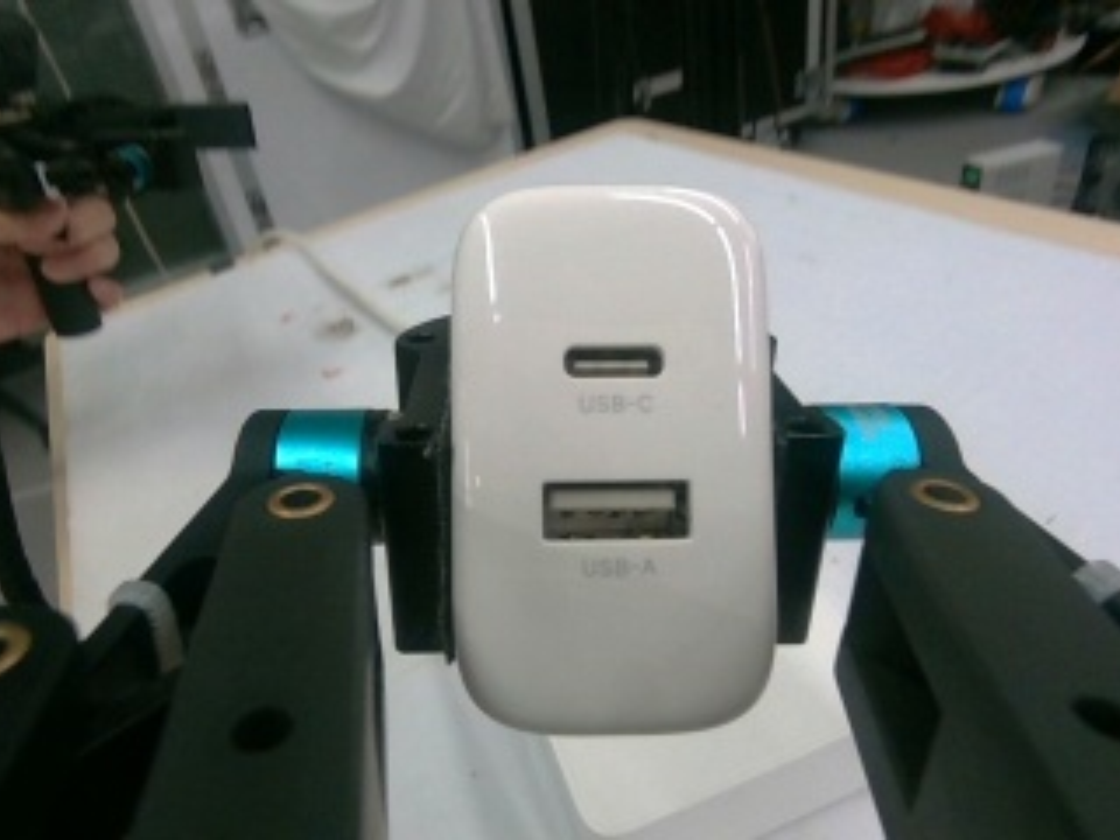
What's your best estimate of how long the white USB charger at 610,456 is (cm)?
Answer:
5.9 centimetres.
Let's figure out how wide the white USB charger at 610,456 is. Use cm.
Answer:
3.4 centimetres.
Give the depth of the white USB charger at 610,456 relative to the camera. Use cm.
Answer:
8.1 centimetres.
